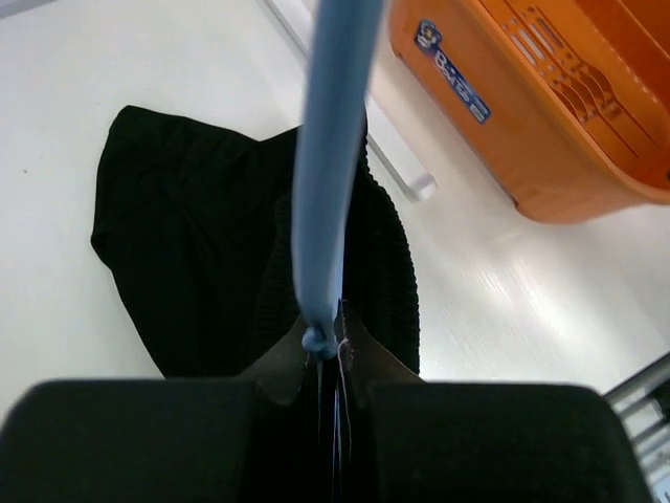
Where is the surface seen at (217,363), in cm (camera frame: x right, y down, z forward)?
(-12.0, 10.8, 40.9)

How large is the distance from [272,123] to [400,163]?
0.516 ft

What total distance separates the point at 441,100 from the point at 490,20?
0.136 meters

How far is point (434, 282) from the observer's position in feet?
1.518

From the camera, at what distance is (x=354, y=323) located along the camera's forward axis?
0.115 m

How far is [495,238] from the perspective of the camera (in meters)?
0.478

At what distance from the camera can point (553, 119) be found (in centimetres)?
33.2

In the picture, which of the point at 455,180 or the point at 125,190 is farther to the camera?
the point at 455,180

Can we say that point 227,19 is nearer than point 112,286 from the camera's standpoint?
No

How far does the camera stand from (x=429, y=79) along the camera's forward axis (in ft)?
1.519

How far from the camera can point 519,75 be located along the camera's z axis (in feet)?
1.100

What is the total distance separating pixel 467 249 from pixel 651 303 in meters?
0.233

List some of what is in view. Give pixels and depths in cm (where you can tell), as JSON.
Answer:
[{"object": "hanger", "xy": [327, 157]}, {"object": "table", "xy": [523, 284], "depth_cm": 47.2}]

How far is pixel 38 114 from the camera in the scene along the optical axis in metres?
0.454

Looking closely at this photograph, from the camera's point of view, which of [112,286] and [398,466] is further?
[112,286]

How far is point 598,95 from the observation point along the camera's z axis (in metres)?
0.498

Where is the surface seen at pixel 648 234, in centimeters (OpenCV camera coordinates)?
(38.5, -2.6, 49.8)

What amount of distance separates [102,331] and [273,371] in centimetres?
41.3
